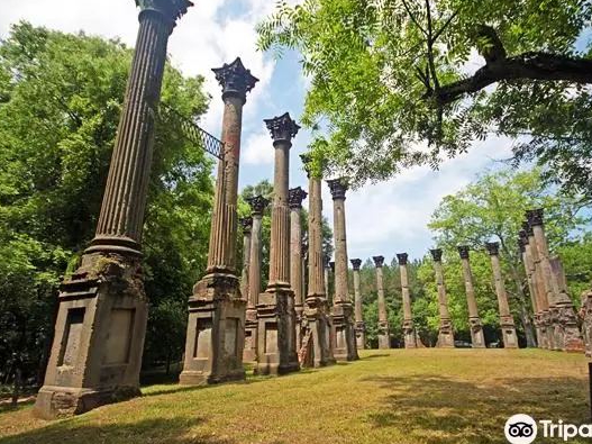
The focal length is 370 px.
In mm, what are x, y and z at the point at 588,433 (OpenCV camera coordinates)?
(3605, 2607, 4311)

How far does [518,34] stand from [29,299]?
43.0 feet

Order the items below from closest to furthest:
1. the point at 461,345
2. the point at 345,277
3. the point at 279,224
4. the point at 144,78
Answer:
the point at 144,78, the point at 279,224, the point at 345,277, the point at 461,345

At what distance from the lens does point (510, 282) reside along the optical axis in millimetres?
33827

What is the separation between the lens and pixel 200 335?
419 inches

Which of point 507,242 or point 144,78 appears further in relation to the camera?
point 507,242

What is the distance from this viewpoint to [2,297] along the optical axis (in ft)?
35.4

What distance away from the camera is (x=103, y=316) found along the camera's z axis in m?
7.29

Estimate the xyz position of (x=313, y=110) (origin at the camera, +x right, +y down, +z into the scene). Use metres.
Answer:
(0.42, -2.48, 8.23)

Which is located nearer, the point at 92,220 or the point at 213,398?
the point at 213,398

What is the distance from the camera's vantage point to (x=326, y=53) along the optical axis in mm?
6182

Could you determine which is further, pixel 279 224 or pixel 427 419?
pixel 279 224

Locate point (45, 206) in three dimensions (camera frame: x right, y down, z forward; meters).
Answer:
(-7.77, -0.49, 12.09)

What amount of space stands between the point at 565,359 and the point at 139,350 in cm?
1592

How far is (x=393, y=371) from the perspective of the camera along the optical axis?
11.6m

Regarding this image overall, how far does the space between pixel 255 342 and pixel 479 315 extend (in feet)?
73.3

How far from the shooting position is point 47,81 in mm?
13353

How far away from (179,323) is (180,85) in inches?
420

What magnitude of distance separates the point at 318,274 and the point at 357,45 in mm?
12758

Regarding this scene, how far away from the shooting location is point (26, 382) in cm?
1465

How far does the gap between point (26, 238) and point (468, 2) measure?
41.1ft

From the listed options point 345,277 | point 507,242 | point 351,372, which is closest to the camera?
point 351,372

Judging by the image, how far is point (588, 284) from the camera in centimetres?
2593
